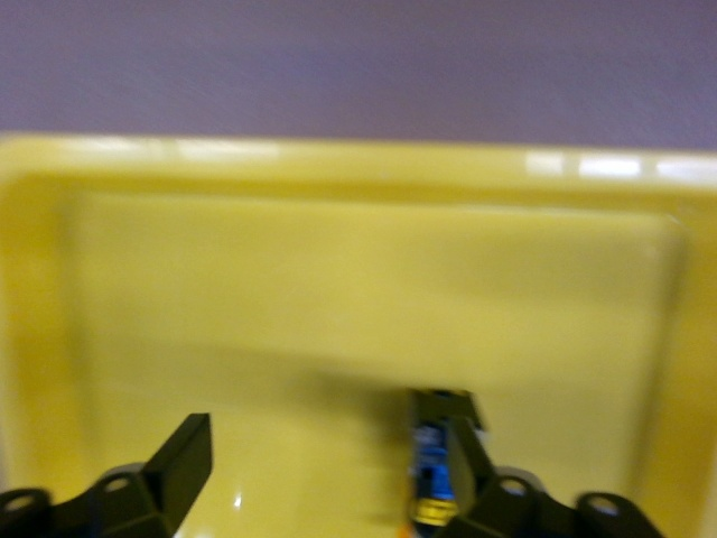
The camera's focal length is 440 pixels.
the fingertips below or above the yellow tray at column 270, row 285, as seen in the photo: below
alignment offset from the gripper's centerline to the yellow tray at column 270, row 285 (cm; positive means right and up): (-3.1, 4.8)
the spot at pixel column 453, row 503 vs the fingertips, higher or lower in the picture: lower
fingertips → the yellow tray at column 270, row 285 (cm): 7.4
